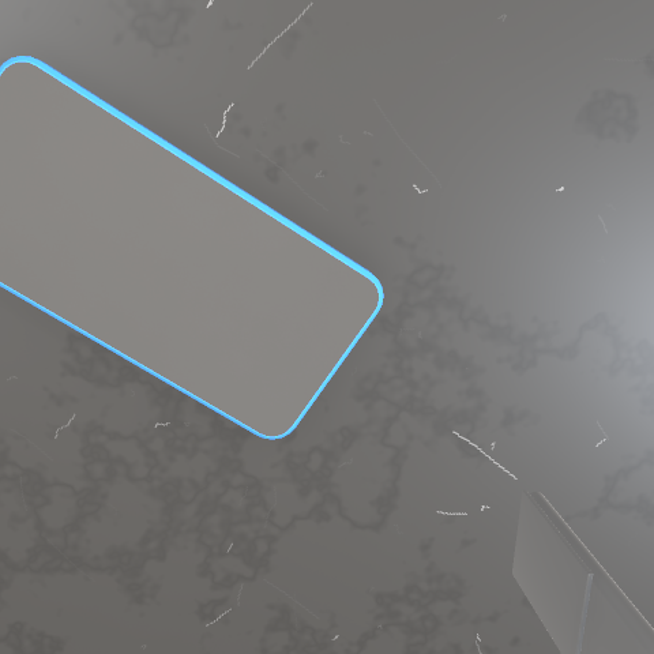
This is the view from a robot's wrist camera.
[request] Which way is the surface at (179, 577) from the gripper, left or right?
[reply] left
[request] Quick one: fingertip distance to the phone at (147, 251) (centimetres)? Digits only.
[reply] 14
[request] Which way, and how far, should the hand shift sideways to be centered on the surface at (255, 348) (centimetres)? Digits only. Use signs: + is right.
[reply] 1
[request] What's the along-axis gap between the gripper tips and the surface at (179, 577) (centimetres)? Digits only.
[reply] 15
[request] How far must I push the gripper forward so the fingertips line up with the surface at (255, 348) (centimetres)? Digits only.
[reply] 14
